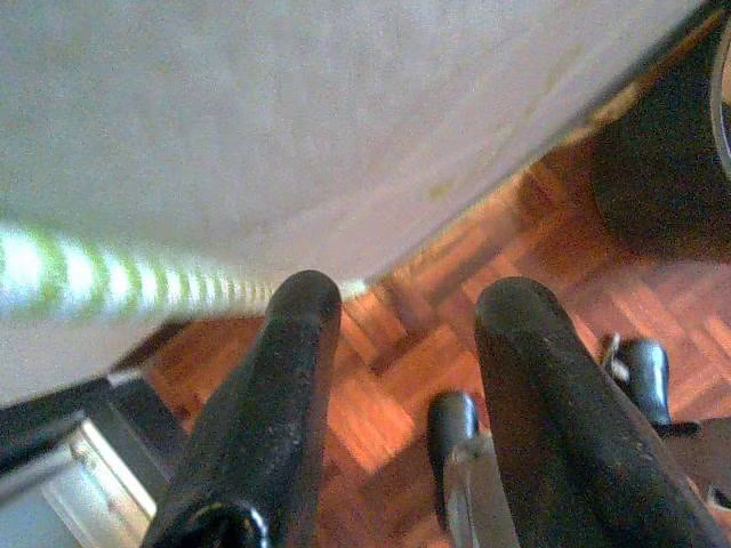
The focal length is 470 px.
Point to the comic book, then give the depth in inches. This photo doesn't show any comic book.
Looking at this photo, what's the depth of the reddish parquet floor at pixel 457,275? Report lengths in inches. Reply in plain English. The camera's distance to the reddish parquet floor at pixel 457,275 comes out to 27.1 in.
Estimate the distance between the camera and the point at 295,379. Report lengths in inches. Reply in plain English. In this image, the depth of the point at 295,379 is roughly 2.5 in.
